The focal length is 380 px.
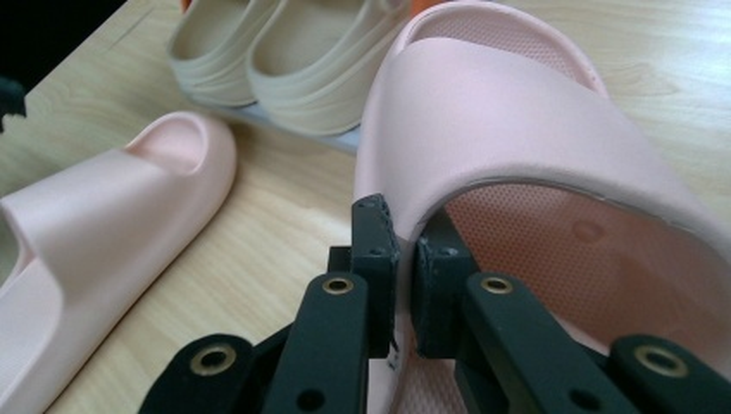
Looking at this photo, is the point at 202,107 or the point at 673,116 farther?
the point at 202,107

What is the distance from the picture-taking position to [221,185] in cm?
26.2

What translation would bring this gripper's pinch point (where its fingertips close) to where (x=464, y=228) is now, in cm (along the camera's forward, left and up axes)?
(4.1, -3.2, -0.2)

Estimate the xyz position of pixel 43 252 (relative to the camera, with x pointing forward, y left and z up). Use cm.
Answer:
(20.6, 17.8, -2.6)

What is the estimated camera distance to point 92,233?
224mm

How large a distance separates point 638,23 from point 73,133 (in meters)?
0.509

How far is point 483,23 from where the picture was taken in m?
0.175

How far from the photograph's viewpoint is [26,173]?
0.380 meters

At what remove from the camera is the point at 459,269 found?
7.3 cm

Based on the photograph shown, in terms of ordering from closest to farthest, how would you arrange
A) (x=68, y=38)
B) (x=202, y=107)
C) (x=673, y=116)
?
(x=673, y=116), (x=202, y=107), (x=68, y=38)

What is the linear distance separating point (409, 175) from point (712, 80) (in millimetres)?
229

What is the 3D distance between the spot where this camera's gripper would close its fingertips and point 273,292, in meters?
0.140

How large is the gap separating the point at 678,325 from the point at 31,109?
0.611 metres

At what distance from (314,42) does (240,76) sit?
2.44 inches

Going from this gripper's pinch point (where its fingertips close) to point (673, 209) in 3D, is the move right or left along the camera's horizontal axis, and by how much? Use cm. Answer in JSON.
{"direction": "right", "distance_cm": 5.5}

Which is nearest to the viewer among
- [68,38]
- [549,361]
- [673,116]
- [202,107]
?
[549,361]

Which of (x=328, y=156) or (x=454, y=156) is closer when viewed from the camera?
(x=454, y=156)

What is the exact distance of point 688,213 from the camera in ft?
0.251

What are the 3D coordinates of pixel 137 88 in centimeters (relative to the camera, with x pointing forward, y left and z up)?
(39.5, 24.1, 12.5)

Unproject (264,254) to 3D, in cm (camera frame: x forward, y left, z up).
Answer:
(24.4, 6.5, -3.1)

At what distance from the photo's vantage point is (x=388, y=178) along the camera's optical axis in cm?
9.7

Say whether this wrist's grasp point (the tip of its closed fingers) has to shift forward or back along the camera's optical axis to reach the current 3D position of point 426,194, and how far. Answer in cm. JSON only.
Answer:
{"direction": "back", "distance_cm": 3.2}

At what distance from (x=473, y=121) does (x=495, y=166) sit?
1.7 cm

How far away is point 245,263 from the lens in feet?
0.803

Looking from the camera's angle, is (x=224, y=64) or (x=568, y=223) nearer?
(x=568, y=223)

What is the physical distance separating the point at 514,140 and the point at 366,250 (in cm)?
4.1

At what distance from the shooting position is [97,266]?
0.233m
